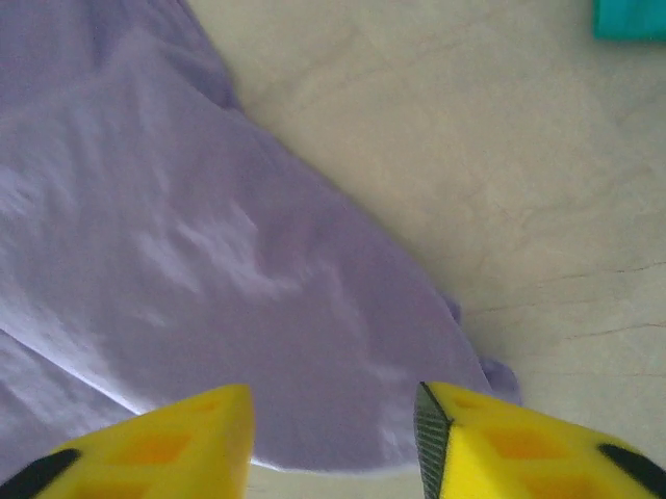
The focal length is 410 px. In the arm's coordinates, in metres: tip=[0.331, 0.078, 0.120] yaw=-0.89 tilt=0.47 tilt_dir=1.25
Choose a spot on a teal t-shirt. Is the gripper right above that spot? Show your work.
Teal t-shirt: at (630, 19)
Spot straight below the gripper: (386, 318)
Offset right in the picture ≈ 0.088 m
Offset up in the picture ≈ 0.114 m
Picture right, in the arm's axes = (cos(yaw), sin(yaw)) = (cos(-0.89), sin(-0.89)) = (0.629, -0.777)
Picture up, in the arm's axes = (-sin(yaw), cos(yaw)) = (0.777, 0.629)
Move = offset right × picture right + offset up × picture up = 0.088 × (0.629, -0.777) + 0.114 × (0.777, 0.629) = (0.144, 0.003) m
Target = tip + move = (0.331, 0.078) + (0.144, 0.003) = (0.475, 0.081) m
Distance to move = √(0.144² + 0.003²) = 0.144 m
Lined up (within 0.02 m)? 0.144 ≥ 0.02, so no
